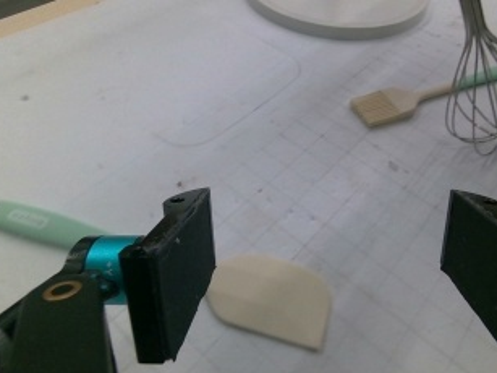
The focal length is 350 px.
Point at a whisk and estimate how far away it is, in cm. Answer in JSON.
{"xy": [491, 109], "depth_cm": 29.2}
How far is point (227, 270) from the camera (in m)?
0.194
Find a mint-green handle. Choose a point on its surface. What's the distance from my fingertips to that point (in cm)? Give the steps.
Where the fingertips would meet: at (324, 216), depth ≈ 11.4 cm
Mint-green handle: at (21, 219), depth ≈ 20.0 cm
Ahead = object depth - fingertip depth = 20.0 - 11.4 = 8.6 cm
Right of the fingertips ≈ -16.6 cm
Down from the fingertips ≈ 0.8 cm
Total distance = √(ahead² + right² + down²) = √(8.6² + (-16.6)² + 0.8²) = 18.7 cm
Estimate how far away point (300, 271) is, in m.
0.197
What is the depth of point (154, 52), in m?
0.310
